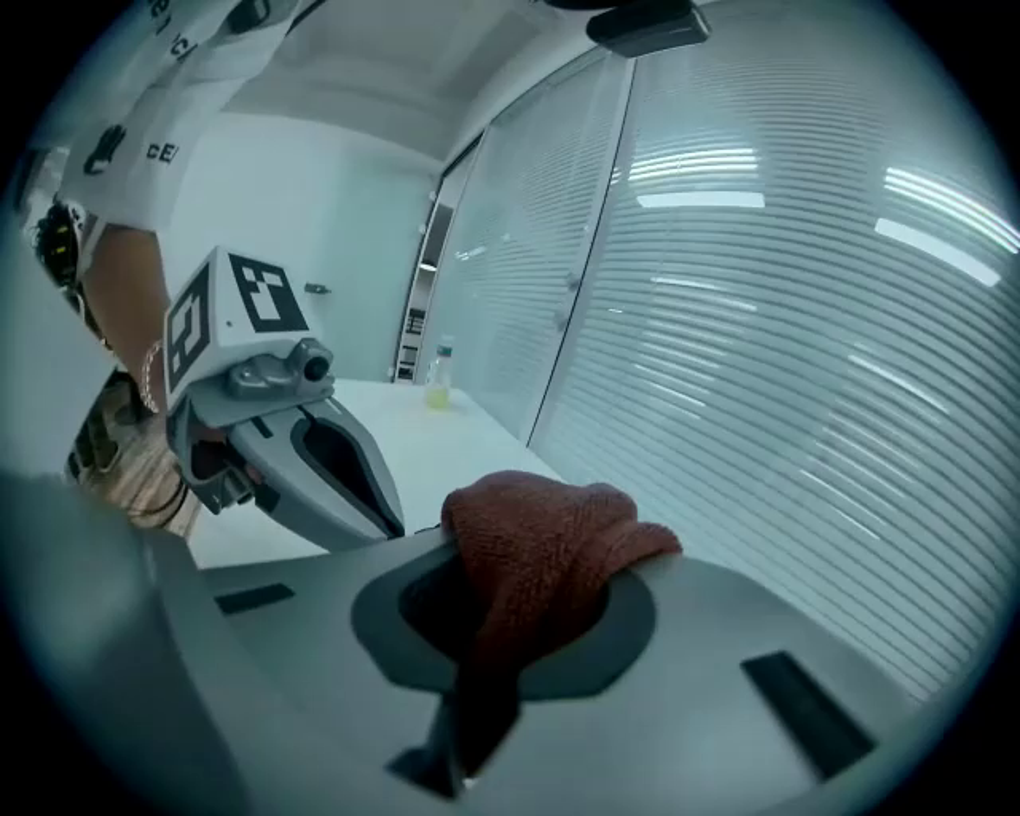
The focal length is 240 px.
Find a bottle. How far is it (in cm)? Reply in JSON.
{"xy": [440, 372], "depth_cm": 59.5}
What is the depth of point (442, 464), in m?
0.424
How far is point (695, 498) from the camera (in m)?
0.310
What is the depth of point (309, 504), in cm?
9.2
